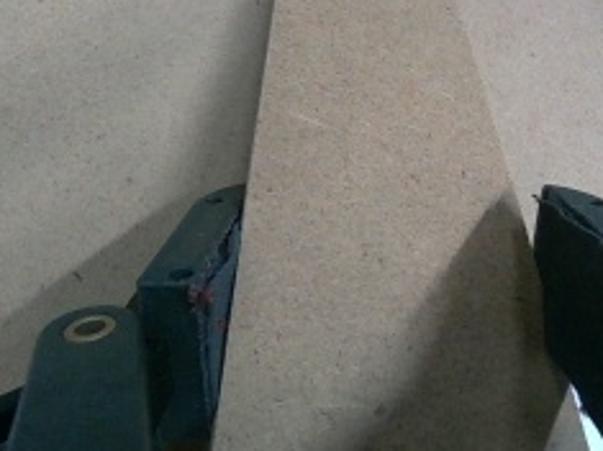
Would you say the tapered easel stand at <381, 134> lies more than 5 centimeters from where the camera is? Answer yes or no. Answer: Yes.
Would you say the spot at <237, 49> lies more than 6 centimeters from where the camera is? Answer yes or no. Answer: Yes.
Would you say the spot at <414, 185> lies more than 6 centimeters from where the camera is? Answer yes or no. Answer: Yes.
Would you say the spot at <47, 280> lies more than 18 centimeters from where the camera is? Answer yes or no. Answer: No.
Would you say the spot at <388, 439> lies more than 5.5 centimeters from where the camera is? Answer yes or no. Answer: Yes.
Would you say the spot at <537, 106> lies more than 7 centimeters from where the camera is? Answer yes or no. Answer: Yes.
